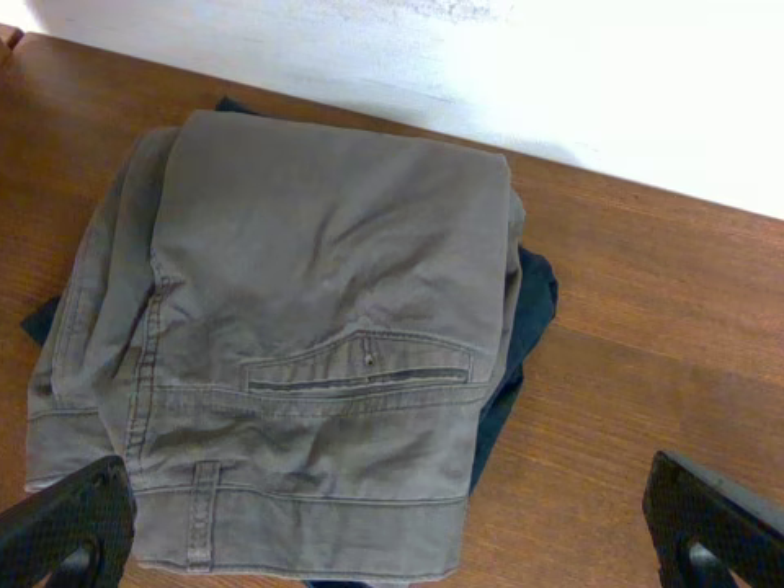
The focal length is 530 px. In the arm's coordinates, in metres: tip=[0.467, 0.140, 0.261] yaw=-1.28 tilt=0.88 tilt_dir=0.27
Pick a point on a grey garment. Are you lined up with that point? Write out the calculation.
Grey garment: at (278, 343)
Spot straight below the gripper: (377, 513)
Error right in the image ≈ -0.058 m
Error up in the image ≈ 0.091 m
Image right, in the arm's axes = (cos(yaw), sin(yaw)) = (cos(-1.28), sin(-1.28)) = (0.287, -0.958)
Image up, in the arm's axes = (-sin(yaw), cos(yaw)) = (0.958, 0.287)
Move = error right * image right + error up * image up = -0.058 * (0.287, -0.958) + 0.091 * (0.958, 0.287) = (0.071, 0.082) m
New position = tip + move = (0.467, 0.140) + (0.071, 0.082) = (0.538, 0.222) m
Distance to move = sqrt(0.071^2 + 0.082^2) = 0.108 m
Lined up (within 0.02 m)? 0.108 >= 0.02, so no
